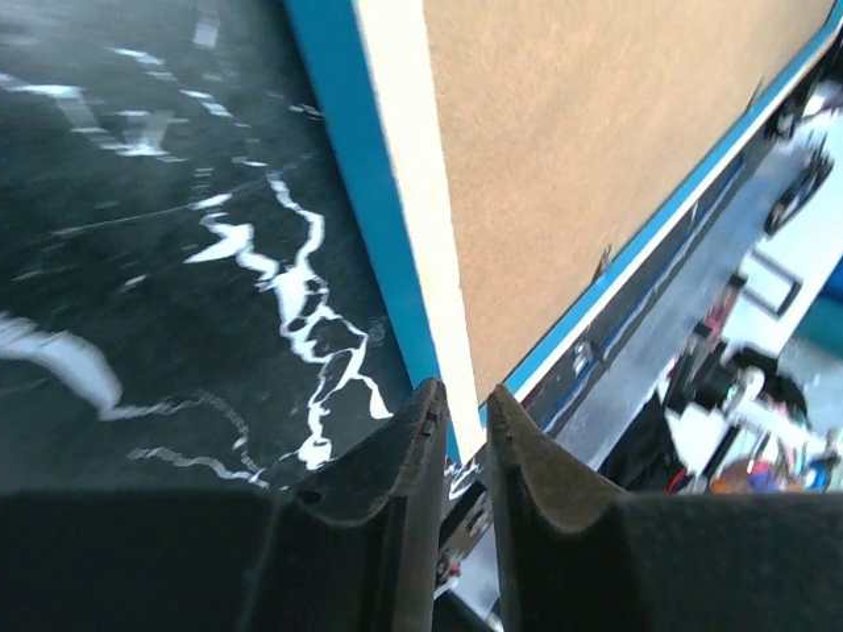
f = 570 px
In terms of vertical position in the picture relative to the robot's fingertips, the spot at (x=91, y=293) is further up.
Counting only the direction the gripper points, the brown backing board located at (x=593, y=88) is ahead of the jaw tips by 9.6 centimetres.
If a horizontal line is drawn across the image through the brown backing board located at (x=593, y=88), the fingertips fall below it.
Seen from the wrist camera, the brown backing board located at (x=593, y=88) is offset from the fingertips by 4.2 centimetres right.
